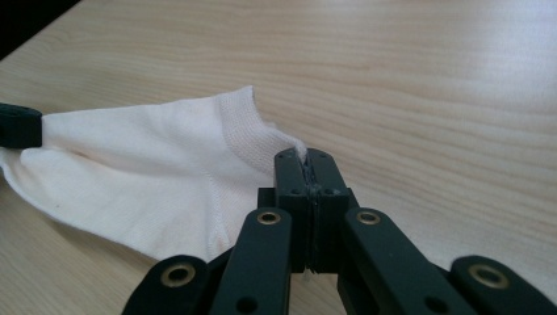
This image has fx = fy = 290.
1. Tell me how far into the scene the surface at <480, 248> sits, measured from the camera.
The distance between the lens and the surface at <480, 248> is 114 mm.
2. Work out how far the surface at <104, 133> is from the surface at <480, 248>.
The surface at <104, 133> and the surface at <480, 248> sit about 195 mm from each other.
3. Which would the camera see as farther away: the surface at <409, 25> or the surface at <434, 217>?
Of the surface at <409, 25> and the surface at <434, 217>, the camera is farther from the surface at <409, 25>.
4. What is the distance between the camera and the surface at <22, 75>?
The estimated depth of the surface at <22, 75> from the camera is 334 mm.
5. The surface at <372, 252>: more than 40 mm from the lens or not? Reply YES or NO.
YES.
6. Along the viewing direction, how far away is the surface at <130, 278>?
From where the picture was taken, the surface at <130, 278> is about 146 mm away.
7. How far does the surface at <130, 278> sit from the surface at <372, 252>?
Between the surface at <372, 252> and the surface at <130, 278>, the distance is 137 mm.
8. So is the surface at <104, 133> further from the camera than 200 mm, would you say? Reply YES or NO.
NO.
